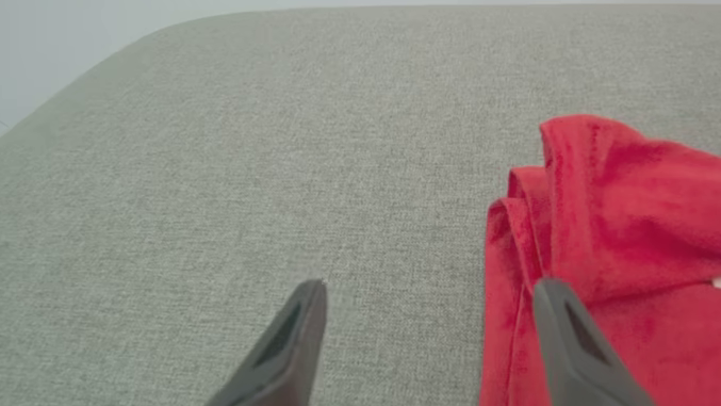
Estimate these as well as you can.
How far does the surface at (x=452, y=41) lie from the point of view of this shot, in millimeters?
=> 330
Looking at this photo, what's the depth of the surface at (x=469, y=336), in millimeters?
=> 155
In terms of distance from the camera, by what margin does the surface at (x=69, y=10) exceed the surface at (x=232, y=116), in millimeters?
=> 409
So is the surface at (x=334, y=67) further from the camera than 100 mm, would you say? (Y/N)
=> Y
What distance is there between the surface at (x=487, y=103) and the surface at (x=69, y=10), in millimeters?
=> 630
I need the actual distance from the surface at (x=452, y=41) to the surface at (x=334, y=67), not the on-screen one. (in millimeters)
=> 76
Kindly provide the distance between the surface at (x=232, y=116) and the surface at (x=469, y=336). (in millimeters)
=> 185
